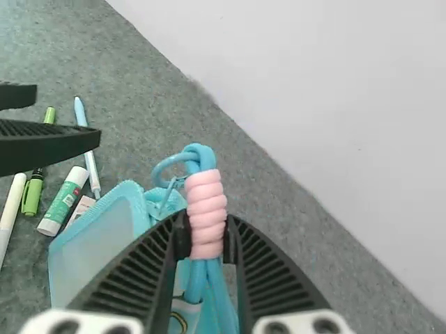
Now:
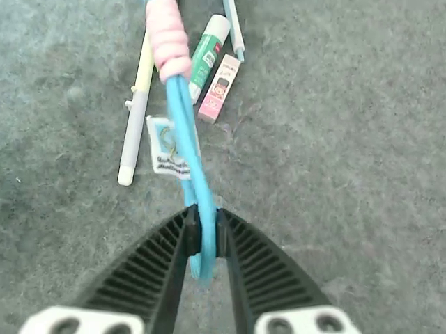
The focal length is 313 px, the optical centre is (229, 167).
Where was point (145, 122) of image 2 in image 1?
[6, 256]
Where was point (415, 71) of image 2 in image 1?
[232, 197]
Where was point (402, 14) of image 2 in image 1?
[222, 158]
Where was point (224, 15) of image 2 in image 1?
[84, 166]
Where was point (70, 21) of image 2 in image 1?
out of view
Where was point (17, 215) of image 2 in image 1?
out of view
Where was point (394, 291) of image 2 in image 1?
out of view
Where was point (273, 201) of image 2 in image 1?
hidden
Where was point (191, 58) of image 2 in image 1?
[53, 199]
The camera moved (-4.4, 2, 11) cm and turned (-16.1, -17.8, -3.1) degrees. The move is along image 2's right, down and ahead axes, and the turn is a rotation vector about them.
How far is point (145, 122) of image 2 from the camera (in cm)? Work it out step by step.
Same point in image 1: (6, 256)
Lens distortion: small
Without the rotation = (6, 256) rotated by (16.1, 17.8, 3.1) degrees = (132, 151)
Parallax in y = 151 - 122 = 29 px
Pixels from centre = 151 - 167 = -16 px
Depth = (focal length * move down - pixels from centre * move ahead) / parallax = (313 * 2 - (-16) * 11) / 29 = (626 - (-176)) / 29 = 802 / 29 = 27.7 cm
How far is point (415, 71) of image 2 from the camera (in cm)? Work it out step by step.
Same point in image 1: (232, 197)
Lens distortion: small
Without the rotation = (232, 197) rotated by (16.1, 17.8, 3.1) degrees = (335, 110)
Parallax in x = 335 - 415 = -80 px
Pixels from centre = 335 - 229 = 106 px
Depth = (focal length * move right - pixels from centre * move ahead) / parallax = (313 * (-4.4) - 106 * 11) / (-80) = (-1377.2 - 1166) / (-80) = -2543.2 / (-80) = 31.8 cm
